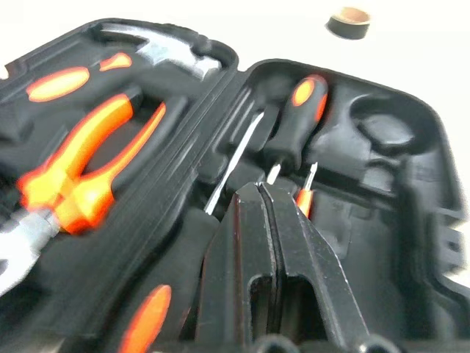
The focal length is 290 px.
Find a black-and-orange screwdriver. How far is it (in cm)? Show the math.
Position in the image: (304, 108)
Edge pixels: (280, 123), (309, 136)
Size in the image = √((309 - 280)² + (136 - 123)²) = 32 px
Physical size ≈ 1.9 cm
Distance = focal length × physical size / size in the image = 290 × 1.9 / 32 = 17.2 cm
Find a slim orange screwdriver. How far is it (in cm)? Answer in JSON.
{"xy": [305, 204], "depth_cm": 14.0}
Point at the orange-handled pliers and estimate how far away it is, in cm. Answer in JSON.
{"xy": [66, 200], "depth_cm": 12.8}
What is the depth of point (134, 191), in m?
0.134
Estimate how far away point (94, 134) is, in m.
0.160
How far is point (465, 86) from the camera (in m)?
0.266
